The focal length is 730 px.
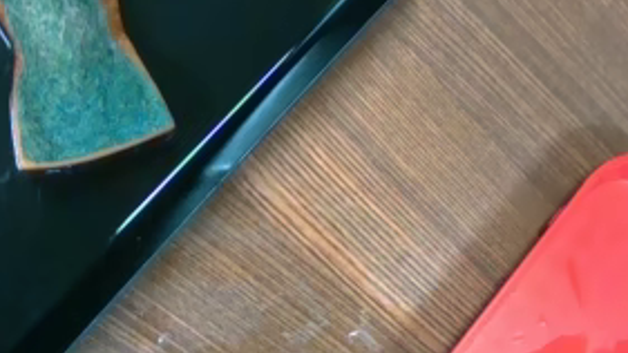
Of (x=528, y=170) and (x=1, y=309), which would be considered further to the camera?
(x=528, y=170)

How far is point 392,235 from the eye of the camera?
331 millimetres

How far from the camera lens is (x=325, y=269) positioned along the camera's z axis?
32.1 cm

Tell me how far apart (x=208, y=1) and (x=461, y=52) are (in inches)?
4.74

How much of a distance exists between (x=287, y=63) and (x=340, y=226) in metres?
0.075

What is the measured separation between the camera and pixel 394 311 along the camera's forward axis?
33.3 cm

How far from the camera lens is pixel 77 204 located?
284 millimetres

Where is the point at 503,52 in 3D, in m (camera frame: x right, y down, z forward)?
(0.092, -0.060, 0.345)

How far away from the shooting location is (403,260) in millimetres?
333

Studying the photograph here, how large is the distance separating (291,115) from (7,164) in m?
0.112

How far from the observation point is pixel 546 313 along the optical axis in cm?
35.7

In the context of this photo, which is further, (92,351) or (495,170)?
(495,170)

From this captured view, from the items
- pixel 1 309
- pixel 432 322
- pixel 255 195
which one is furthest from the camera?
pixel 432 322

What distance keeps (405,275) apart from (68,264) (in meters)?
0.145

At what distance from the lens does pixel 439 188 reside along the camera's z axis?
1.106 feet

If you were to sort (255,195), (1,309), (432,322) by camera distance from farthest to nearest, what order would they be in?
(432,322) → (255,195) → (1,309)

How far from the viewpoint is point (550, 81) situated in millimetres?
354

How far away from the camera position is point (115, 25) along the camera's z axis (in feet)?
0.852

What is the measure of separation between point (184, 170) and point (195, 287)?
0.049m

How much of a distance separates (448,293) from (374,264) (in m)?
0.041

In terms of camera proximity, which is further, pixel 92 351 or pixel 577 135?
pixel 577 135

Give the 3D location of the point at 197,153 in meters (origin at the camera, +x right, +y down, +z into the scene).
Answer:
(-0.046, -0.010, 0.296)

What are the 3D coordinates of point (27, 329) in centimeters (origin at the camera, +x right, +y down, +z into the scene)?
(-10.7, 5.7, 28.2)
